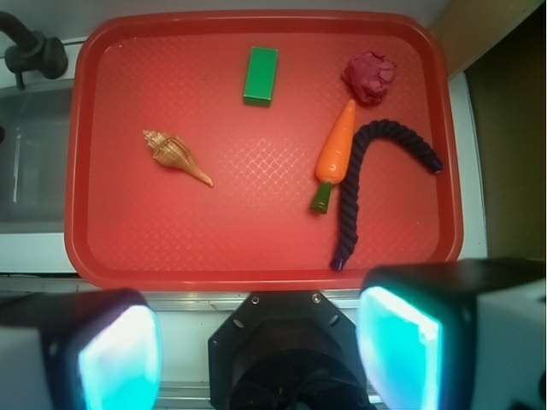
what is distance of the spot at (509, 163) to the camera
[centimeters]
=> 27.0 cm
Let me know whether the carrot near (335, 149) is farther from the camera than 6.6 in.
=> Yes
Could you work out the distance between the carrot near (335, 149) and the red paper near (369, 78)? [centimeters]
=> 7.9 cm
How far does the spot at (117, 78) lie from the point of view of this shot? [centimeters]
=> 30.5 cm
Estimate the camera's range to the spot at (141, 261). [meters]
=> 0.287 m
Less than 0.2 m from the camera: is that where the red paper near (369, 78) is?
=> No
